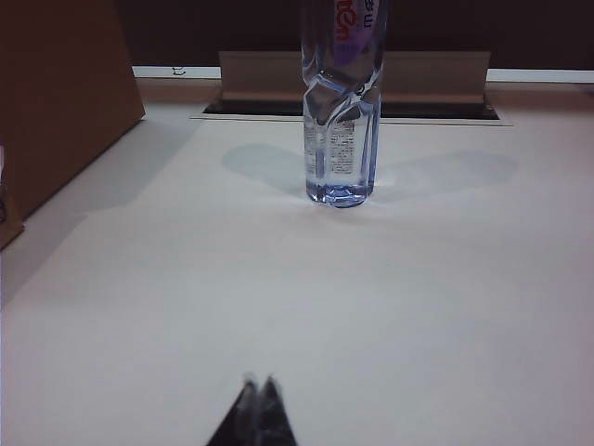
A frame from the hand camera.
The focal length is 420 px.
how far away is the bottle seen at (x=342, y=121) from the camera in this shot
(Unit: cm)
about 32.1 centimeters

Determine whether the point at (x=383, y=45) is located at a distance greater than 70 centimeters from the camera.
no

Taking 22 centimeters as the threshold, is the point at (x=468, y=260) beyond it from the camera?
yes

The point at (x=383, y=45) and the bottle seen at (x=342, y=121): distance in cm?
about 6.0 centimeters

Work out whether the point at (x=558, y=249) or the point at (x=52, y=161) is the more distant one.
the point at (x=52, y=161)

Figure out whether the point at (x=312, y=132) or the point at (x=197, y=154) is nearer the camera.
the point at (x=312, y=132)

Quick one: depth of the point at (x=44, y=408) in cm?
about 22.2 centimeters

